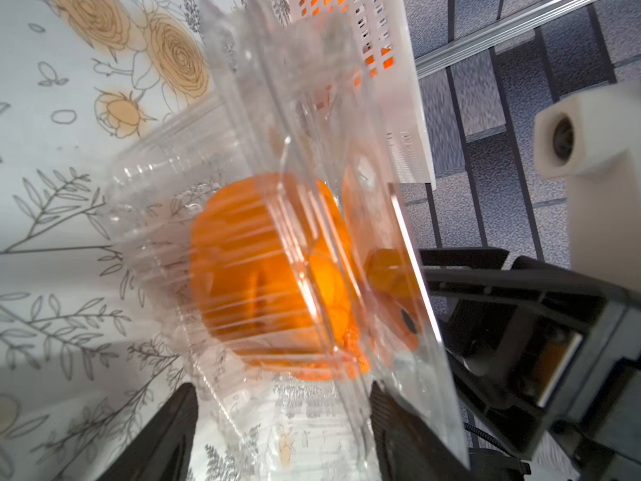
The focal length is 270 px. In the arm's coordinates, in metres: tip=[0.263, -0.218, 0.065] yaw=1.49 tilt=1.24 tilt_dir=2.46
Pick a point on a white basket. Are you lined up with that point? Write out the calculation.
White basket: at (379, 19)
Going straight down, the gripper lands at: (190, 387)
Error right in the picture ≈ 0.046 m
Error up in the picture ≈ 0.223 m
Picture right, in the arm's axes = (cos(yaw), sin(yaw)) = (cos(1.49), sin(1.49)) = (0.081, 0.997)
Picture up, in the arm's axes = (-sin(yaw), cos(yaw)) = (-0.997, 0.081)
Move = error right × picture right + error up × picture up = 0.046 × (0.081, 0.997) + 0.223 × (-0.997, 0.081) = (-0.219, 0.064) m
Target = tip + move = (0.263, -0.218) + (-0.219, 0.064) = (0.044, -0.154) m
Distance to move = √((-0.219)² + 0.064²) = 0.228 m
Lined up (within 0.02 m)? 0.228 ≥ 0.02, so no
